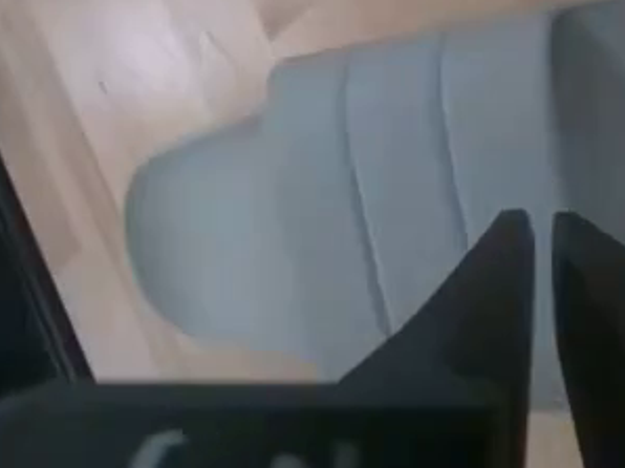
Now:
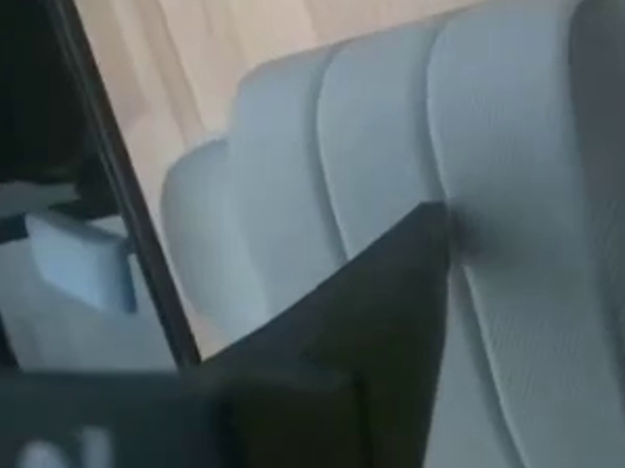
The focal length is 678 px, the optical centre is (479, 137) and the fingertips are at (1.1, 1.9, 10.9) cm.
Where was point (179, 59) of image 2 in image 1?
[110, 196]
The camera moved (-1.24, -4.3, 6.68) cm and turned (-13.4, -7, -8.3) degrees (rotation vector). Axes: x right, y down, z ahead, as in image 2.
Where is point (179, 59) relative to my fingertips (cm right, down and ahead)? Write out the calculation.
In image 1: (110, 196)
Lens distortion: small
With the camera's turn undone = (110, 196) rotated by (13.4, 7, 8.3) degrees = (213, -8)
Shift in y = -8 − 59 = -67 px
Pixels from centre = -8 − 137 = -145 px
Depth = (focal length × move down − pixels from centre × move ahead) ÷ shift = (678 × (-4.3) − (-145) × 6.68) ÷ (-67) = (-2915.4 − (-968.6)) ÷ (-67) = -1946.8 ÷ (-67) = 29.1 cm
Right of the camera = (x − centre x) × depth ÷ focal length = (179 − 479) × 29.1 ÷ 678 = -12.9 cm
Down from the camera = (y − centre y) × depth ÷ focal length = (59 − 137) × 29.1 ÷ 678 = -3.3 cm
From the fingertips = (right, down, depth) − fingertips = (-12.9, -3.3, 29.1) − (1.1, 1.9, 10.9) = (-14.0, -5.2, 18.2) cm
Between the fingers? no
